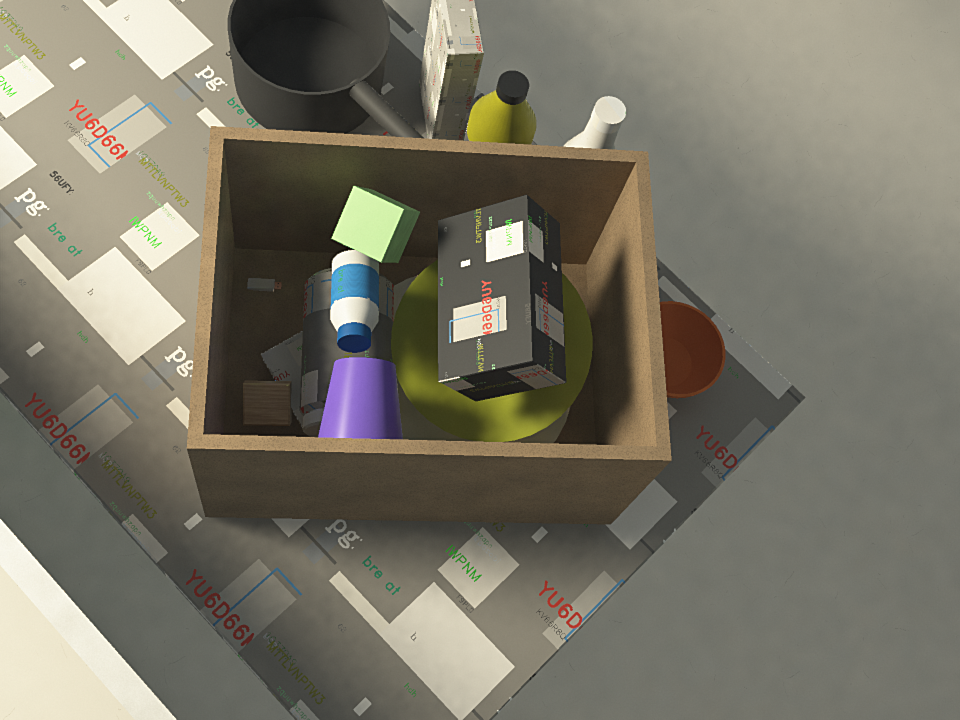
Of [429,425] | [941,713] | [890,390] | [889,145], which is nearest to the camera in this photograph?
[429,425]

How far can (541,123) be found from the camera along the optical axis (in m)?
2.435

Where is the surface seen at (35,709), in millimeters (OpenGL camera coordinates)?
(-685, -539, -1917)

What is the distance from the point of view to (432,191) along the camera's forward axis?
3.929 feet

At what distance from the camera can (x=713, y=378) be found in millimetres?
1284

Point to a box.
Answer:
(500, 300)

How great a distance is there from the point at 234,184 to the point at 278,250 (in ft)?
0.463

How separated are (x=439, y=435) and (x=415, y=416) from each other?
0.031m

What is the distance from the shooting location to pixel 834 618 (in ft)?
7.036

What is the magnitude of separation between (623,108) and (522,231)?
0.550ft

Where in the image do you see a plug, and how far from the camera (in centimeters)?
[263, 284], 128.4 centimeters

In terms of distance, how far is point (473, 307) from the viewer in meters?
1.097

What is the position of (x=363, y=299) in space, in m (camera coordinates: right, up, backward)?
(-0.103, 0.054, -1.103)

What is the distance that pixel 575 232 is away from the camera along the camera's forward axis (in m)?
1.282

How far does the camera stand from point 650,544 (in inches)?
49.16

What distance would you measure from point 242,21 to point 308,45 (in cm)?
8.5

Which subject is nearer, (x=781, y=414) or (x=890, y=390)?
(x=781, y=414)

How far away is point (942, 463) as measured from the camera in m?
2.281

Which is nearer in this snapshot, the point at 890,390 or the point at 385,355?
the point at 385,355
